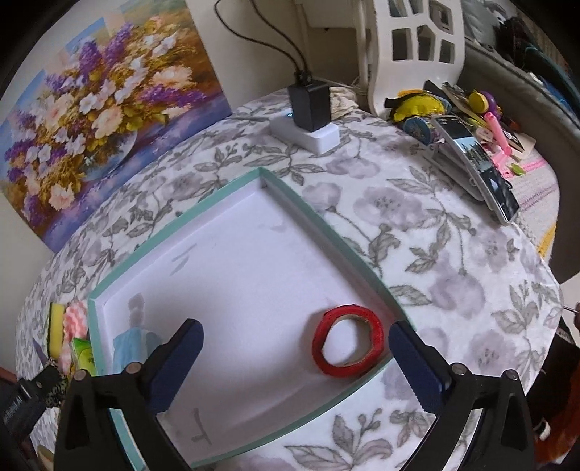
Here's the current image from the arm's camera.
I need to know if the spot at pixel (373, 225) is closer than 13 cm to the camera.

No

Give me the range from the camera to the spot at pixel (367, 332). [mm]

Estimated at 166 mm.

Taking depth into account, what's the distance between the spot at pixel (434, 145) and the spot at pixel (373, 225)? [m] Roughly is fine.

About 0.18 m apart.

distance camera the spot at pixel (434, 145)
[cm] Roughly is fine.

It's roughly 24 cm from the lens.

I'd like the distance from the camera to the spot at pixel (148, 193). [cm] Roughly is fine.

32 cm or so.

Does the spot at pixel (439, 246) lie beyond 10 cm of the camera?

Yes

